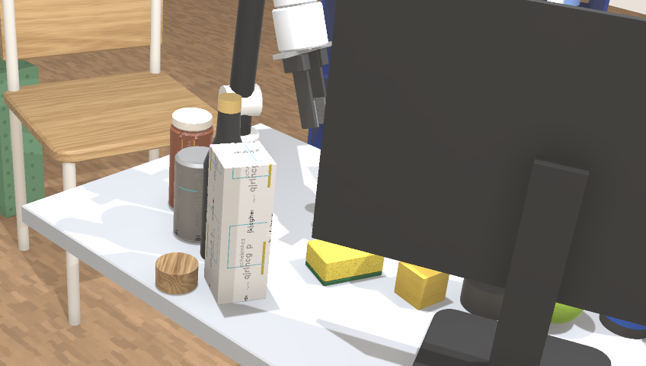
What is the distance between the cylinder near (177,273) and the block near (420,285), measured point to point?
around 309 mm

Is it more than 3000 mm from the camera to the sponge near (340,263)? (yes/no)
no

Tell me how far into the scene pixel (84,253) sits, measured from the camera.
around 1197 mm

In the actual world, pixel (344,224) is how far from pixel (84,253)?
around 396 mm

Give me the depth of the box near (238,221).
around 1051 mm

